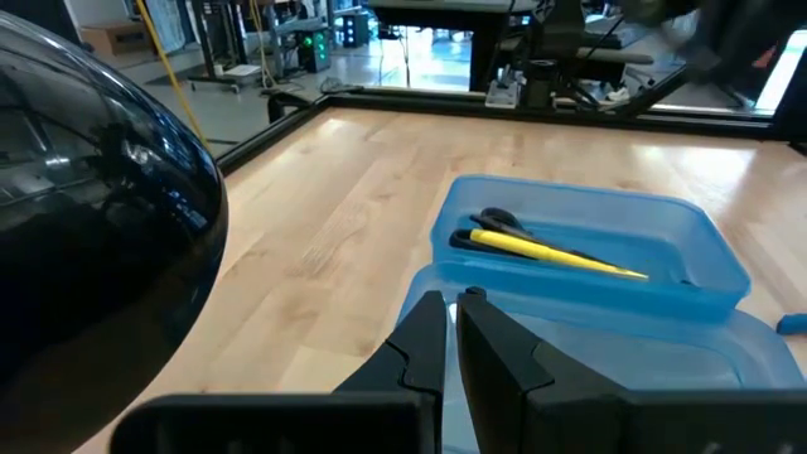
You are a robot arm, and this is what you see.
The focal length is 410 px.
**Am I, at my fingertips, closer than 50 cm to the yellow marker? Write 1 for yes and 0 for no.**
1

